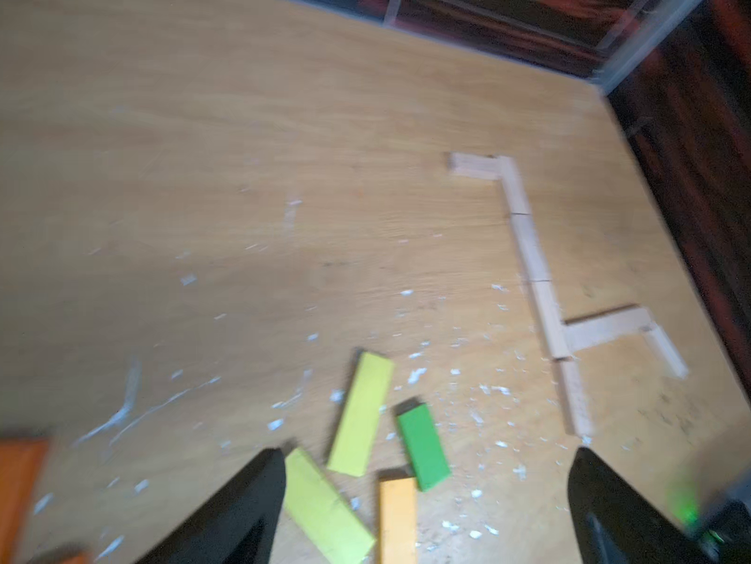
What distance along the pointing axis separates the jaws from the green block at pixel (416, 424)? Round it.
approx. 5 in

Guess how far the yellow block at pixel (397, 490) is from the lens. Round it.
approx. 10 in

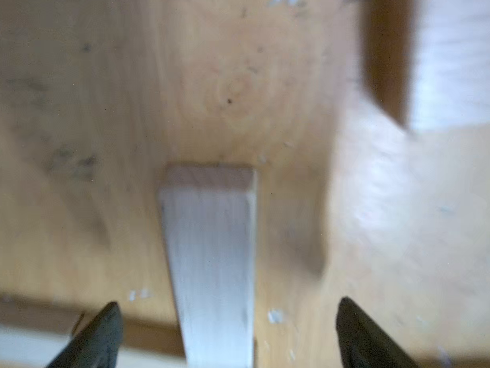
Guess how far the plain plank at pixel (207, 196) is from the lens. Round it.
approx. 3 in

